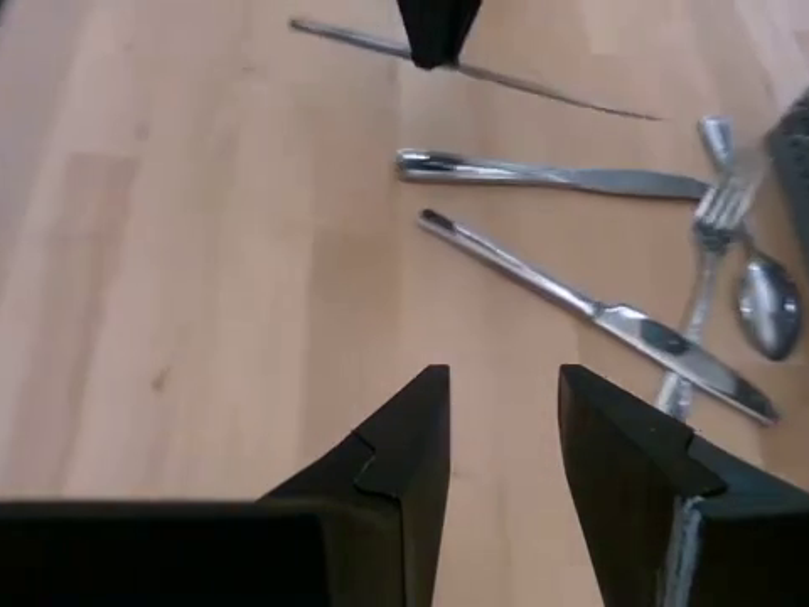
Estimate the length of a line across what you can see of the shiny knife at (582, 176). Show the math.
True size ≈ 20.6 cm
Endpoints: (396, 164), (709, 185)
Apparent size = √((709 - 396)² + (185 - 164)²) = 314 px
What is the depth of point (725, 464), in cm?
6.5
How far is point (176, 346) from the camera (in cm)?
25.9
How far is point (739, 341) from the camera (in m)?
0.316
